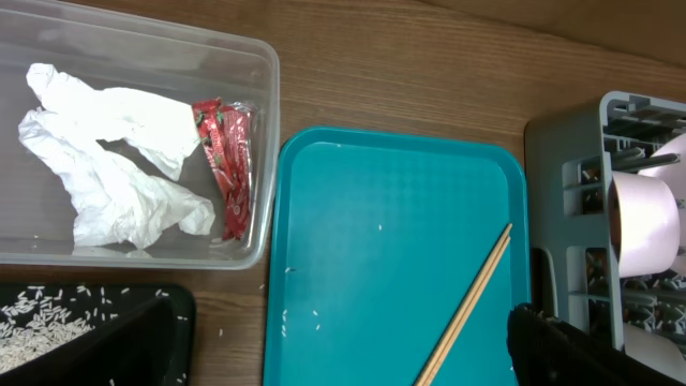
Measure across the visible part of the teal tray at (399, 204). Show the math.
Actual size ≈ 29.9 cm
Edges: (272, 254), (529, 270)
Size in the image = √((529 - 272)² + (270 - 254)²) = 257 px
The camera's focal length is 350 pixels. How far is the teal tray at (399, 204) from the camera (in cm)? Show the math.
Distance from the camera = focal length × actual size / size in the image = 350 × 29.9 / 257 = 40.7 cm
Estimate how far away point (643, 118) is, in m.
0.41
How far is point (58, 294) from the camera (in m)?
0.31
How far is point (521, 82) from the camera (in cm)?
47.0
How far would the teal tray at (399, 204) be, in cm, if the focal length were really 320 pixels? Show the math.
Distance from the camera = focal length × actual size / size in the image = 320 × 29.9 / 257 = 37.2 cm
